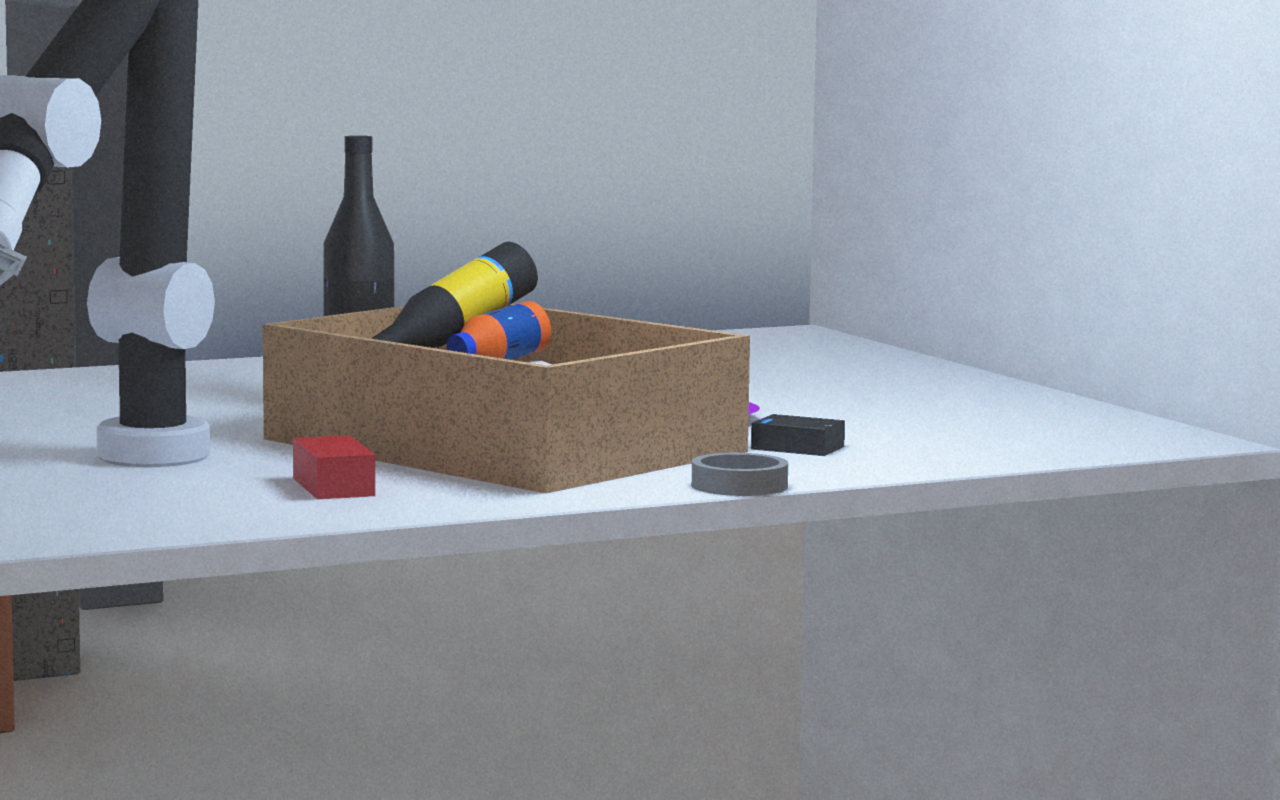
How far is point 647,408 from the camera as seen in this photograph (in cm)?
281.1

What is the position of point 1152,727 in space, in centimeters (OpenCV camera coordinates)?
(57.3, 36.6, 322.3)

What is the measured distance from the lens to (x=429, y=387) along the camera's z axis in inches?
110.35

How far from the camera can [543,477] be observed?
2.715 m

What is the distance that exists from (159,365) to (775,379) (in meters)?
0.854

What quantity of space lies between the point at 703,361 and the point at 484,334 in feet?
0.763

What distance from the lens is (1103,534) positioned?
3286 mm

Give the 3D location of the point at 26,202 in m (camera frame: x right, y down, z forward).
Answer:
(-0.569, -0.183, 2.671)

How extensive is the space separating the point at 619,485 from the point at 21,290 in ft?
7.006

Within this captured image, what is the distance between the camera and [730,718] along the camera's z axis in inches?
179.93

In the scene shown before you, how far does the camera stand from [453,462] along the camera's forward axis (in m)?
2.793

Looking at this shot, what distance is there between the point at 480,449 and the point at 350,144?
0.468 metres

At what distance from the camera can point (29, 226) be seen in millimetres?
4629

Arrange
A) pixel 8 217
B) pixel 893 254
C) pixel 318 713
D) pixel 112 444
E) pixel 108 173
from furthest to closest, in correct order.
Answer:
pixel 108 173 → pixel 318 713 → pixel 893 254 → pixel 112 444 → pixel 8 217

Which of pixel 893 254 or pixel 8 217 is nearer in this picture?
pixel 8 217

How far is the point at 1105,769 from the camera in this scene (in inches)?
130.36

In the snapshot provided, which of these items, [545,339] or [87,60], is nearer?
[87,60]
